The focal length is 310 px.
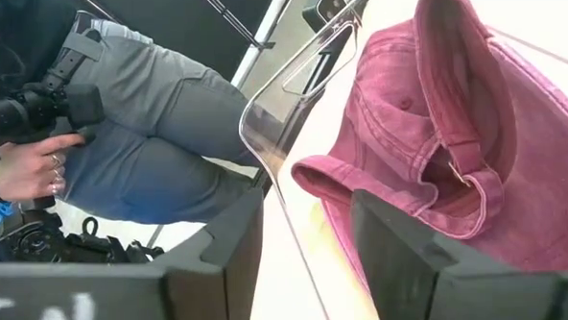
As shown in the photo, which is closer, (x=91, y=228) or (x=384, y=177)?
(x=384, y=177)

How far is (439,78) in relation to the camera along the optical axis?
0.180 m

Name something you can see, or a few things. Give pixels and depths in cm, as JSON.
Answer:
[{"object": "person", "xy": [153, 110], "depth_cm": 68.8}]

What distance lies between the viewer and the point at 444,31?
0.174m

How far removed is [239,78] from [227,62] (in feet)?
0.460

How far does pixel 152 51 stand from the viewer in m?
0.705

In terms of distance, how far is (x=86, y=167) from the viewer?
2.167 ft

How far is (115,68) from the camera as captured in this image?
0.632 m

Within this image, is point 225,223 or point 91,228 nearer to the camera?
point 225,223

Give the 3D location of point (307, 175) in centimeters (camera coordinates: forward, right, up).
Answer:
(24.7, 1.8, -1.2)

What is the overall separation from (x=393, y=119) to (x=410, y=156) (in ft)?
0.087

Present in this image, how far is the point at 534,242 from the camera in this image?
0.156m

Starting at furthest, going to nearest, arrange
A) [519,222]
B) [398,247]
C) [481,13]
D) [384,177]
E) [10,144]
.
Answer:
[10,144] → [481,13] → [384,177] → [519,222] → [398,247]

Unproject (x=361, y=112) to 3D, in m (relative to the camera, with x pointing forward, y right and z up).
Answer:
(0.227, 0.056, 0.034)

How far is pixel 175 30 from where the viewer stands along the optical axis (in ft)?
6.888

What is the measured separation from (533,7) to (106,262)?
59.9cm

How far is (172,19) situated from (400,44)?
222.8 centimetres

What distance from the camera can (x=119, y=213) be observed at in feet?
2.466
